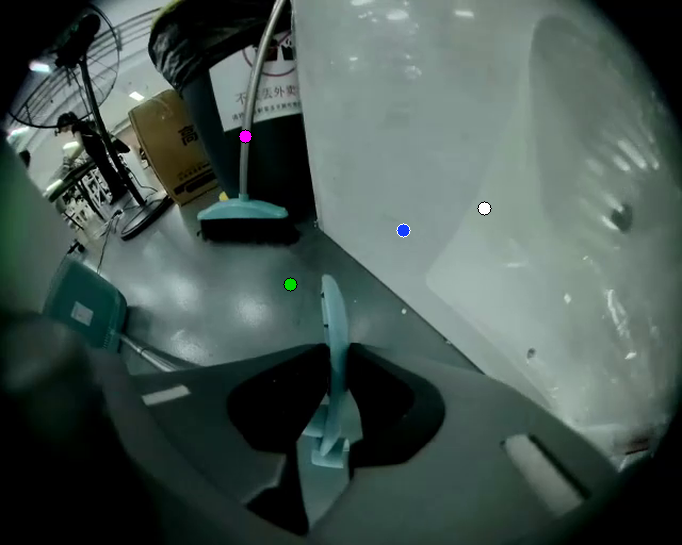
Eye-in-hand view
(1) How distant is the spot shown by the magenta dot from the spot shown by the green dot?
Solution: 302 millimetres
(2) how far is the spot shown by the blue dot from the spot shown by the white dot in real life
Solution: 101 millimetres
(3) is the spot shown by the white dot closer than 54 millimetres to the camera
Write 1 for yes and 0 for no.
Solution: 0
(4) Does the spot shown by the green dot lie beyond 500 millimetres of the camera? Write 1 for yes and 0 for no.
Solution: 0
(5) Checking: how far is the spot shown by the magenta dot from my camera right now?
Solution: 217 millimetres
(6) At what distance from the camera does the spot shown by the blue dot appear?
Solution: 198 millimetres
